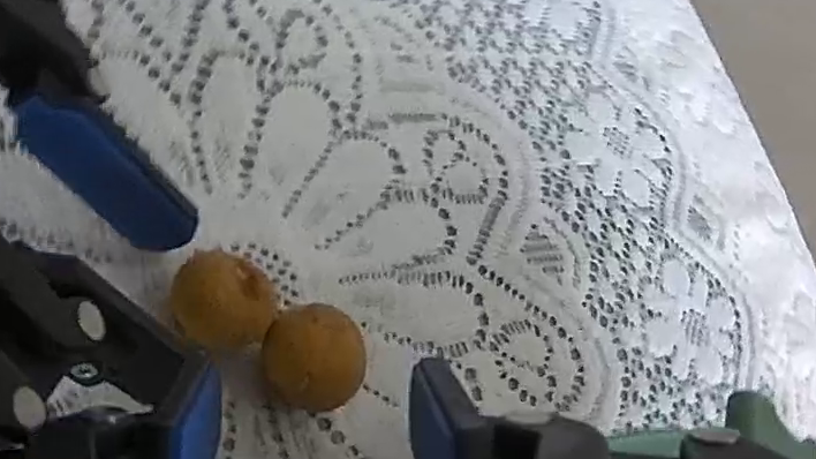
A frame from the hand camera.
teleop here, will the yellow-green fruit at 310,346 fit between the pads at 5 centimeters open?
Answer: Yep.
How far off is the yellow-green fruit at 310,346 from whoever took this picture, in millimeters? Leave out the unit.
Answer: 201
